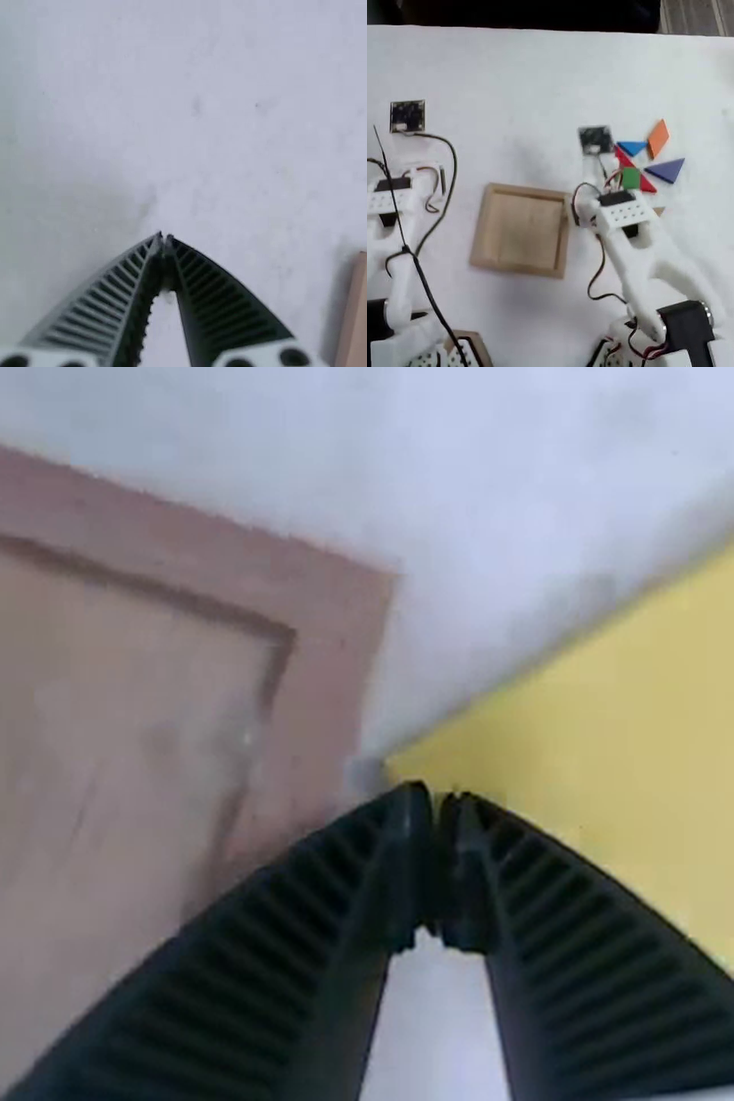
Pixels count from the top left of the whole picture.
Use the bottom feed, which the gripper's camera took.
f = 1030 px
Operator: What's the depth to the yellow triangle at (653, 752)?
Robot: 0.142 meters
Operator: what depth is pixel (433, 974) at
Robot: 0.154 meters
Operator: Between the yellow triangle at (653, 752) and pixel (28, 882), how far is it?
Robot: 0.091 meters
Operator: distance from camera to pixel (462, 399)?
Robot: 0.140 meters
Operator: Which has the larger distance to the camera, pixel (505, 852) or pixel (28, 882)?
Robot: pixel (28, 882)
